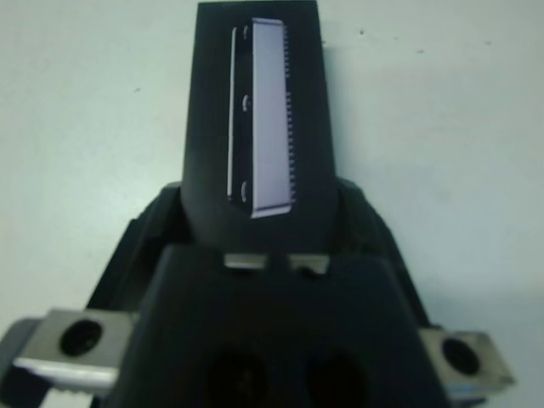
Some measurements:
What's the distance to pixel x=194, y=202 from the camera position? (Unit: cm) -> It's 9.3 centimetres away.
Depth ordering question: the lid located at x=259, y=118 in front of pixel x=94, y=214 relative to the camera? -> Yes
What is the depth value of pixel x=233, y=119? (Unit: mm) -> Somewhere near 102 millimetres.
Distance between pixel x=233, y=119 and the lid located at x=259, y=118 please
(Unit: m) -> Just about 0.011 metres.
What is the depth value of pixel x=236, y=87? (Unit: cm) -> Roughly 10.6 centimetres from the viewpoint.
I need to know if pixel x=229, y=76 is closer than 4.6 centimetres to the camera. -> No
